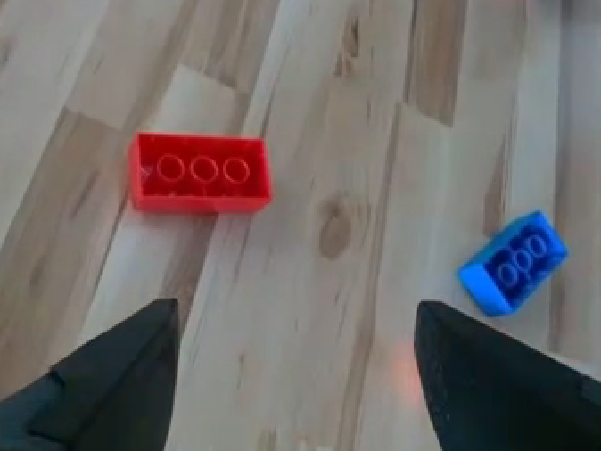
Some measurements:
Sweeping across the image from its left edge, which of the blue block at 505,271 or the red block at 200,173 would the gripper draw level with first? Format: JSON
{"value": "the red block"}
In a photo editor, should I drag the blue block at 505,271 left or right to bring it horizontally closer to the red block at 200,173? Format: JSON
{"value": "left"}
